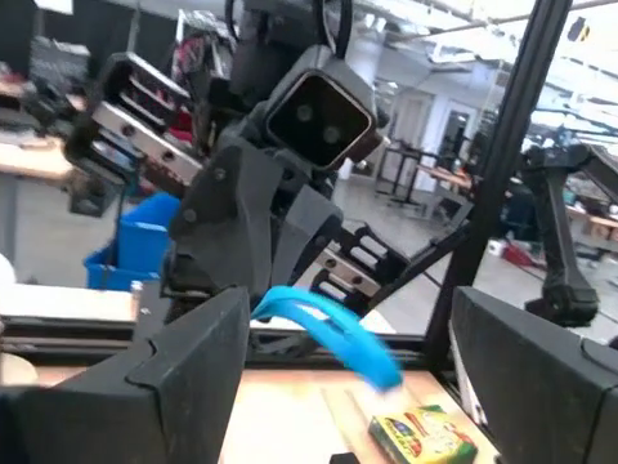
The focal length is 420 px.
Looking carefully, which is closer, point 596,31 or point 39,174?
point 39,174

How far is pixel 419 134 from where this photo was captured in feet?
16.542

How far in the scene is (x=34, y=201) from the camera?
3.160 m

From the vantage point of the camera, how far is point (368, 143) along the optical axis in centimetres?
22.1

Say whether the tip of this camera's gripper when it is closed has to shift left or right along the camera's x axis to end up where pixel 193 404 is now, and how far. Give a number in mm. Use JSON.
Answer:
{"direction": "left", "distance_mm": 32}

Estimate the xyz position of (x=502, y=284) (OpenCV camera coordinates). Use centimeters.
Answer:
(193.8, 52.1, 412.0)

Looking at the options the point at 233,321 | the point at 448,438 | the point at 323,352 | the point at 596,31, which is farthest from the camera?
the point at 596,31

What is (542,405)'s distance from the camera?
7.0 centimetres

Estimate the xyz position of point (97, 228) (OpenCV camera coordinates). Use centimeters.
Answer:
(-149.1, -2.3, 294.6)

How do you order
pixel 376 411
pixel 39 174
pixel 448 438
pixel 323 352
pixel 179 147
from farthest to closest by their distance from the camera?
pixel 39 174 > pixel 323 352 > pixel 376 411 > pixel 448 438 > pixel 179 147

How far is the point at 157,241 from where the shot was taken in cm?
168.8

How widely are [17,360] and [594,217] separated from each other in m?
5.593

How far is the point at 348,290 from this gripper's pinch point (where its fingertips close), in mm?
148

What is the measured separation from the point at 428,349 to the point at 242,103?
1.600ft

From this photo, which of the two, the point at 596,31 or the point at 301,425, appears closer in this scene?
the point at 301,425

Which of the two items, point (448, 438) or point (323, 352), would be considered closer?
point (448, 438)

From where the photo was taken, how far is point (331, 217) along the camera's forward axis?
0.213 meters

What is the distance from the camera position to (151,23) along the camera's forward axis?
348.5 cm

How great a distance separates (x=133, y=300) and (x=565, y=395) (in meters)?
0.634

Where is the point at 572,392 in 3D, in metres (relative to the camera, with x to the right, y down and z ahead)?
(0.041, 0.025, 0.063)

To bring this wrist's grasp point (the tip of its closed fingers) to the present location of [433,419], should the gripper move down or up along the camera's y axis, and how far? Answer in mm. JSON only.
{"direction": "down", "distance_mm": 196}

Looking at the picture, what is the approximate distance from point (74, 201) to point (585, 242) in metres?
5.411

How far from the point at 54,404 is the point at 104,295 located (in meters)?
0.643

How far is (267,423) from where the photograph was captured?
452 mm

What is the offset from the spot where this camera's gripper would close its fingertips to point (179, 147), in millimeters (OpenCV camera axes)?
(-75, -61, 96)

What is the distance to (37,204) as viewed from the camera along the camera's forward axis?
124.08 inches

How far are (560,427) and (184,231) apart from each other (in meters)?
0.167
